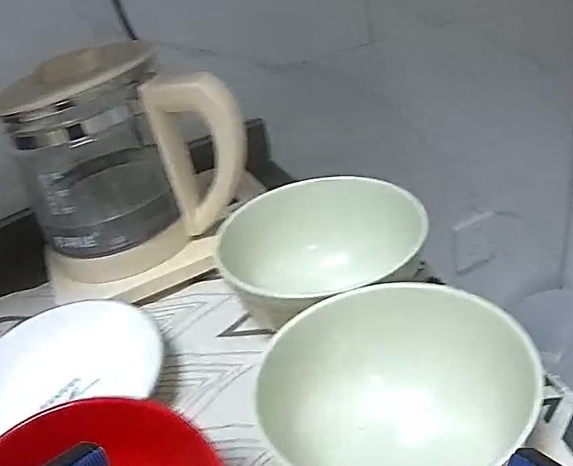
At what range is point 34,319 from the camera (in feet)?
1.574

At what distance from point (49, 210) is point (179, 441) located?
0.866ft

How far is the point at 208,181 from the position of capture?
0.646 metres

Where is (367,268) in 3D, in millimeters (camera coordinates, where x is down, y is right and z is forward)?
(28, 64, 484)

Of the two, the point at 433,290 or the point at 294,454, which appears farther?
the point at 433,290

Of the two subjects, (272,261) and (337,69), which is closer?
(272,261)

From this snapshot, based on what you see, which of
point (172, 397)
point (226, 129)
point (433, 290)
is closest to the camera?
point (433, 290)

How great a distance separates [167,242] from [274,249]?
9.9cm

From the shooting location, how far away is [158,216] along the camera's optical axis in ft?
1.662

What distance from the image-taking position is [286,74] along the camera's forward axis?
0.709 m

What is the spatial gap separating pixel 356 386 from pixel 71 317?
0.247 metres

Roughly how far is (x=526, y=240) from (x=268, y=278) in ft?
2.331

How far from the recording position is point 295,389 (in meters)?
0.348

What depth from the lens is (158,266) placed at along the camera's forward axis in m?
0.522

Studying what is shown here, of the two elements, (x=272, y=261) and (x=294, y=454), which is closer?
(x=294, y=454)

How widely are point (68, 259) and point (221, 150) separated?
0.165m

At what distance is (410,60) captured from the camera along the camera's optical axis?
774mm

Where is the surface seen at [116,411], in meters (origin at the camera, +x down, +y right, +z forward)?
(0.096, -0.094, 0.318)

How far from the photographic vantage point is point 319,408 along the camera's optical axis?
0.362 meters

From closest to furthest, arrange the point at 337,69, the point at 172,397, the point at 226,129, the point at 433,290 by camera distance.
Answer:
the point at 433,290
the point at 172,397
the point at 226,129
the point at 337,69

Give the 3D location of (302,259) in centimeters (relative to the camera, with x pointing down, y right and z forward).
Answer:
(2.1, 1.3, 49.5)

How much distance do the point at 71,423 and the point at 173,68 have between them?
43.4 cm

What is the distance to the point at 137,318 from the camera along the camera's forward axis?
45.6 centimetres
